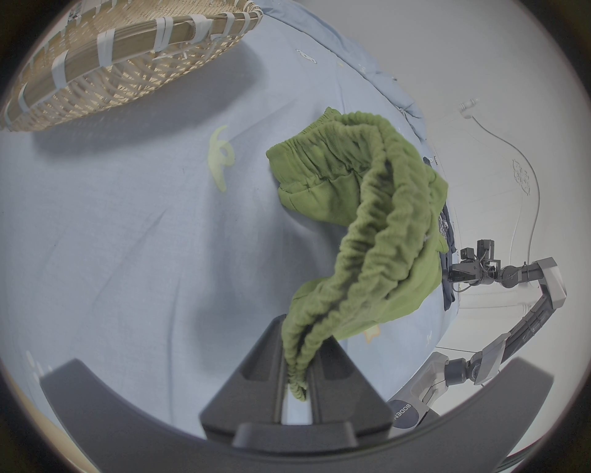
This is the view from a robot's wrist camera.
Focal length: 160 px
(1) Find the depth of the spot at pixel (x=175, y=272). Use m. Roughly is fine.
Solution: 0.08 m
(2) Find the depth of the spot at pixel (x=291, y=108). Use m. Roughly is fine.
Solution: 0.16 m
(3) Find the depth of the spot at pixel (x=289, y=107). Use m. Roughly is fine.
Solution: 0.15 m
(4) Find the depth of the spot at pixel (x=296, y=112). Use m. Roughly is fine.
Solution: 0.16 m
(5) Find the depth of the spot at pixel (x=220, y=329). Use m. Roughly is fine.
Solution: 0.09 m
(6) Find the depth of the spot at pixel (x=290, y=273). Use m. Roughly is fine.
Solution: 0.12 m
